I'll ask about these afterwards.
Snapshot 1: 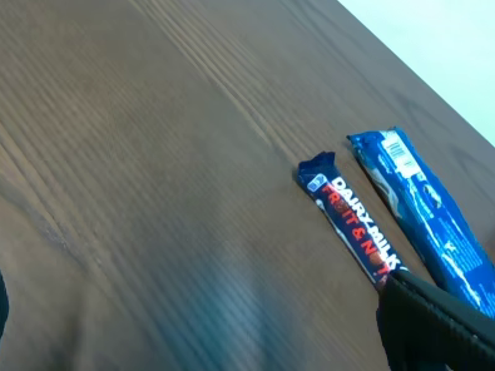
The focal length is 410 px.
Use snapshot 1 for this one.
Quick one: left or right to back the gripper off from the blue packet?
left

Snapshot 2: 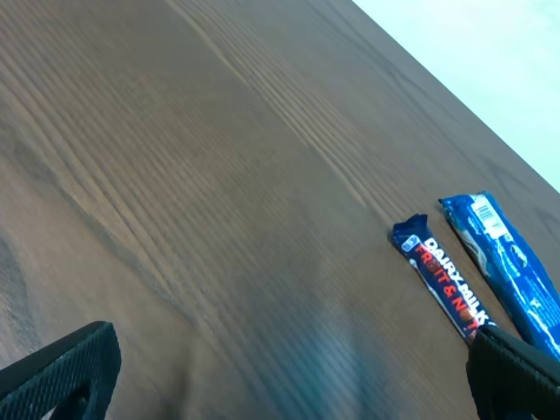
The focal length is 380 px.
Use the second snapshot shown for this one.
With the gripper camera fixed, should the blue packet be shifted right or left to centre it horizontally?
left

